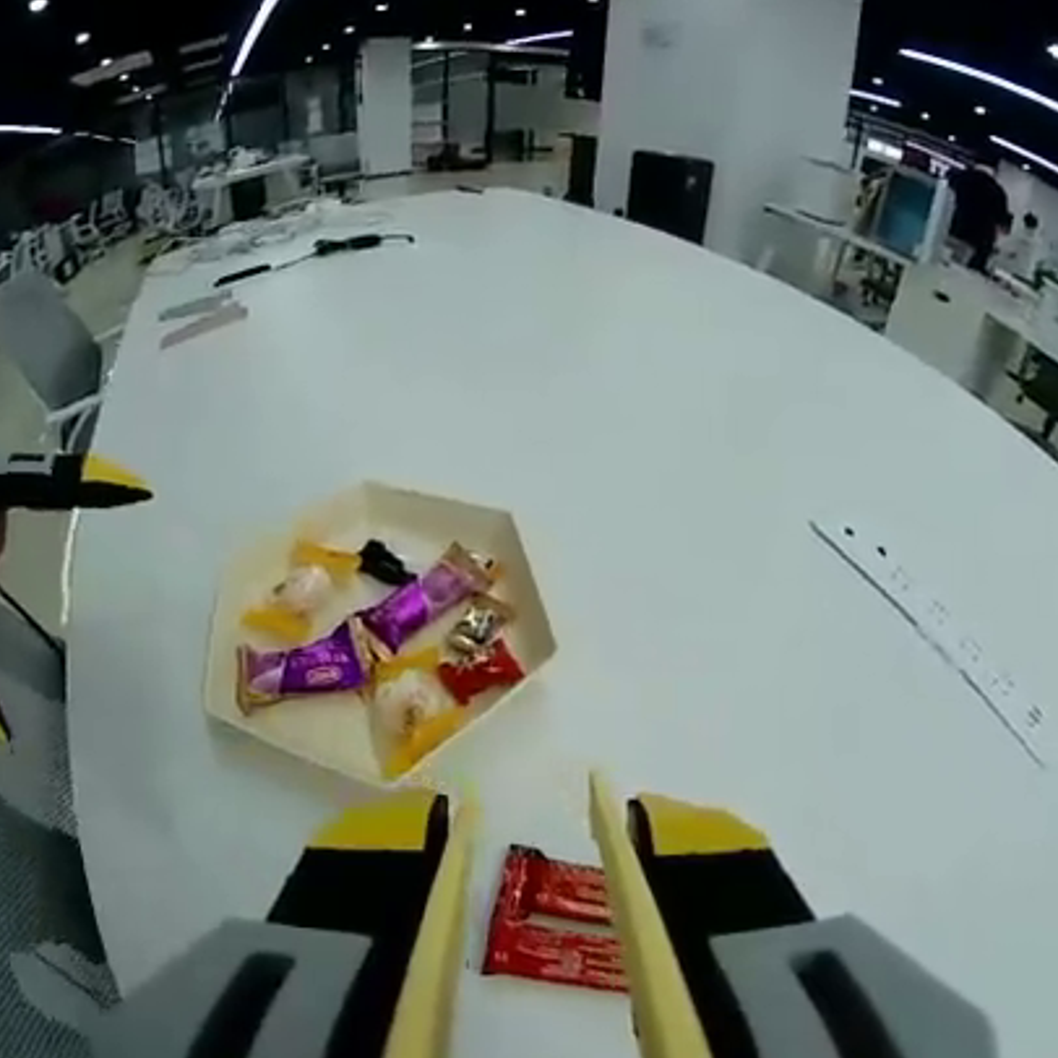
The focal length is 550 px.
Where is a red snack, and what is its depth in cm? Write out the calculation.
Location: (496, 668)
Edges: (446, 687), (513, 659)
Size in pixels = √((513 − 446)² + (687 − 659)²) = 73 px
Physical size ≈ 4.0 cm
Depth = focal length × physical size ÷ size in pixels = 550 × 4.0 ÷ 73 = 30.1 cm
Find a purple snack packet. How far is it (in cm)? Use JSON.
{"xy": [462, 571], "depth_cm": 33.9}
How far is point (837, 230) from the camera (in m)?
1.817
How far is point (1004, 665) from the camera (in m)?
0.325
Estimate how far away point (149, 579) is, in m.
0.341
